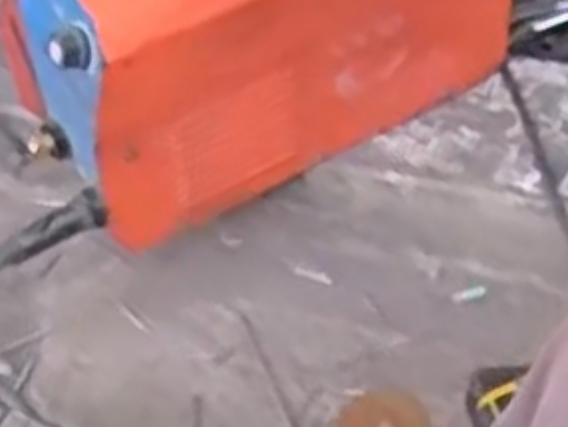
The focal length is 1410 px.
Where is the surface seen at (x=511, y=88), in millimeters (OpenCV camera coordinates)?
(170, -94, 1052)

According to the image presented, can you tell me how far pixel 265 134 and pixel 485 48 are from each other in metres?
0.182

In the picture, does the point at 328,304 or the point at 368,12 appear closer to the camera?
the point at 368,12

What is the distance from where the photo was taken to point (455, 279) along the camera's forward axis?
3.430 ft

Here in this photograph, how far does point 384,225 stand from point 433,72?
0.116 m

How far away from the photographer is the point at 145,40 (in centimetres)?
83.5

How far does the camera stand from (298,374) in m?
1.014

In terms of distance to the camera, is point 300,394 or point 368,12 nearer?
point 368,12

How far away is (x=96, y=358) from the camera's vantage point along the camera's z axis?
1027 mm

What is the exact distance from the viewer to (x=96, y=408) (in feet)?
3.304

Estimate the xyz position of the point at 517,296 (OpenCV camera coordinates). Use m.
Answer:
(0.171, 0.061, 1.036)

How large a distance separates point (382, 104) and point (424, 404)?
21.4 cm

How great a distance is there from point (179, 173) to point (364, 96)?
0.476 feet

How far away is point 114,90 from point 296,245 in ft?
0.895

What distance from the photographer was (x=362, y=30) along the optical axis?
0.912 m

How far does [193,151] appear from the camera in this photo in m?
0.912

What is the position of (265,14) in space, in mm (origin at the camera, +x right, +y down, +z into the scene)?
(-12, -121, 856)

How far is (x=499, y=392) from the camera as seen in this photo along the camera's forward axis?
95.9 cm

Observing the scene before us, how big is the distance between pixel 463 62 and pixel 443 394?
237mm

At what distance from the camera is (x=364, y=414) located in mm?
998
